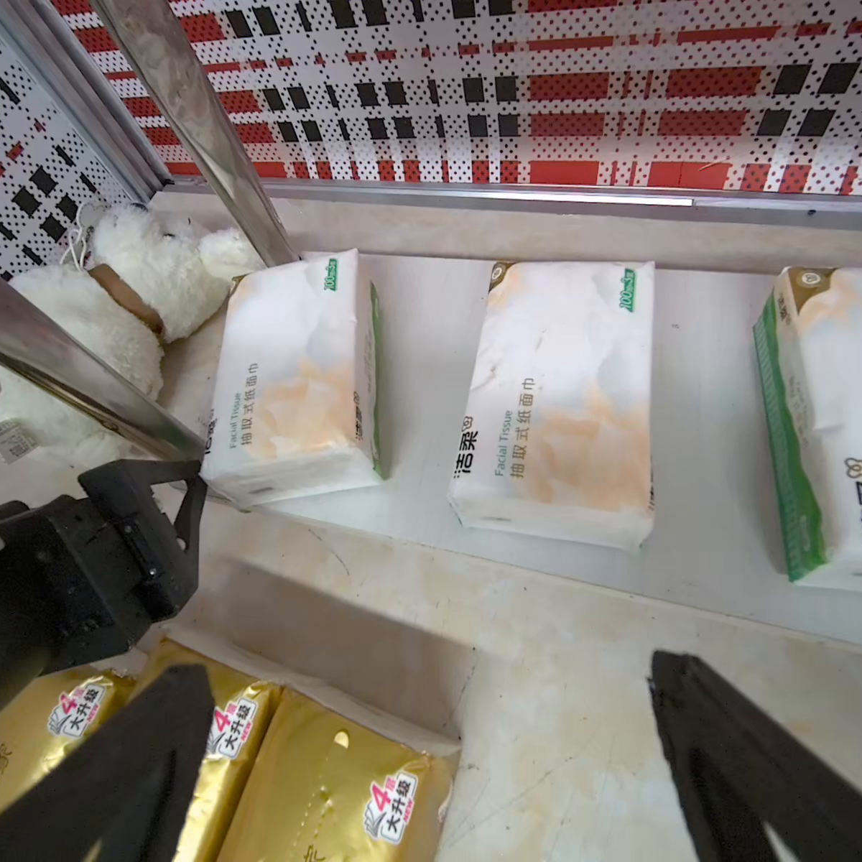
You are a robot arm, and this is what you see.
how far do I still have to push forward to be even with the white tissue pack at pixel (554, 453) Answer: approximately 126 millimetres
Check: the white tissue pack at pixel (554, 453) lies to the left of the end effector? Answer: no
